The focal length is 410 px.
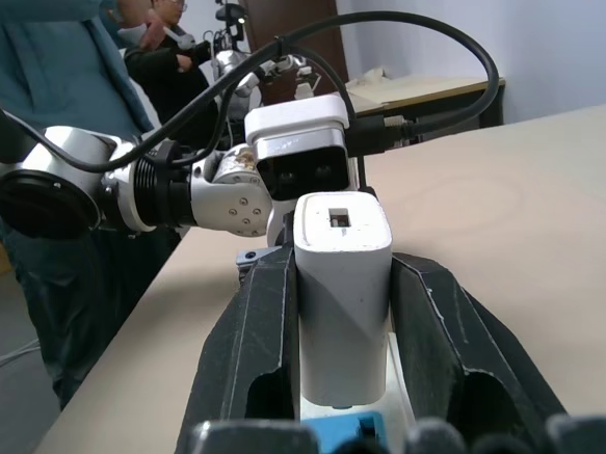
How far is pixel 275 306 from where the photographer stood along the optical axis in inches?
2.74

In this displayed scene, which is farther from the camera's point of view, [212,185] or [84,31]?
[84,31]

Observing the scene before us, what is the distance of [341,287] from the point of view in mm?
90

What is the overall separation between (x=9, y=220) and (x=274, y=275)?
0.298 m

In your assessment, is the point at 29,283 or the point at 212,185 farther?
the point at 29,283

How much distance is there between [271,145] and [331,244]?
0.106 meters

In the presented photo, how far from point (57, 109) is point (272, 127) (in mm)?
839

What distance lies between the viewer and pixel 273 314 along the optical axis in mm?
68

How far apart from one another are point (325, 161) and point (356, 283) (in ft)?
0.345

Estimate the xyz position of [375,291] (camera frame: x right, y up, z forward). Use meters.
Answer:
(0.016, -0.014, 0.091)

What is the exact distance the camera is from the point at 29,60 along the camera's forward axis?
80.9 cm

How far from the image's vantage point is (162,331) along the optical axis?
31.8 cm

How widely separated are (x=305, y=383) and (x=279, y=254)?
1.45 inches

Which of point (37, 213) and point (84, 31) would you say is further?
point (84, 31)

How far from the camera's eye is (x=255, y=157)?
7.37 inches

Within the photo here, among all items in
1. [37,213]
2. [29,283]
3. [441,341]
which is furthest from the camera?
[29,283]

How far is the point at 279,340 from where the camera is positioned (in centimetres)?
6.2

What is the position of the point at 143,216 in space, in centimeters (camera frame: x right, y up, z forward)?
(-11.8, 0.8, 30.5)

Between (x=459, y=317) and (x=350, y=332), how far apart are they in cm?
3.4

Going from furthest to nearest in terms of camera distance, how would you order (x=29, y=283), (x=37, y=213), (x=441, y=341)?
1. (x=29, y=283)
2. (x=37, y=213)
3. (x=441, y=341)

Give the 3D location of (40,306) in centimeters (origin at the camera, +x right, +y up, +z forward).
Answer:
(-54.4, -16.5, 85.2)

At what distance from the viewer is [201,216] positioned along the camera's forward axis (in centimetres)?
30.2

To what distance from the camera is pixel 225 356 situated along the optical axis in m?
0.061
